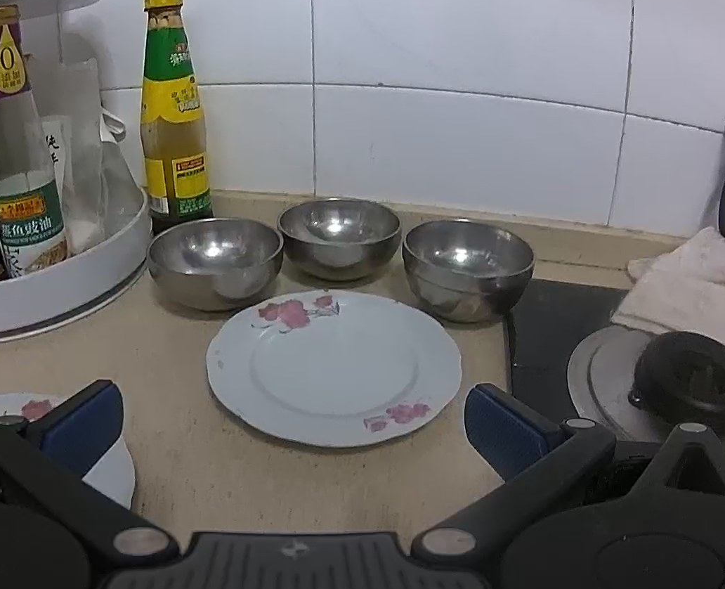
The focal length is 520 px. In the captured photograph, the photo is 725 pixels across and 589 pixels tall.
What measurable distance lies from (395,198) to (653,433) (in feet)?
1.214

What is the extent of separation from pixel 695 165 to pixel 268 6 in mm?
497

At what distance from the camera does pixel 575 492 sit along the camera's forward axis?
0.075 metres

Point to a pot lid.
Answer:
(676,389)

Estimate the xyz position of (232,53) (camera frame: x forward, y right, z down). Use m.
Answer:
(0.513, -0.137, -0.265)

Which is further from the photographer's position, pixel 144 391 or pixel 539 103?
pixel 539 103

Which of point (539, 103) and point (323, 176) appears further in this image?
point (323, 176)

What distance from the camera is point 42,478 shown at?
62 millimetres

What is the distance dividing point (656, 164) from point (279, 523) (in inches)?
19.83

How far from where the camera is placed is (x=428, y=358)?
1.224 ft

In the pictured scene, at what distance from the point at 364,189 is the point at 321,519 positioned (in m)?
0.389

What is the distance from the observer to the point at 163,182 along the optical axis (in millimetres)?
503

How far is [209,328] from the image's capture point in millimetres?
415

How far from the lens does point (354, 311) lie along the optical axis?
16.85 inches

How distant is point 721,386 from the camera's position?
1.039 ft

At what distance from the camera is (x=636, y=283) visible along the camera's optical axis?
0.465 metres

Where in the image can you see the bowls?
(216, 263)

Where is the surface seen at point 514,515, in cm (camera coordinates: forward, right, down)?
(6.5, 2.2, 3.0)

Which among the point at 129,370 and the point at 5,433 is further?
the point at 129,370
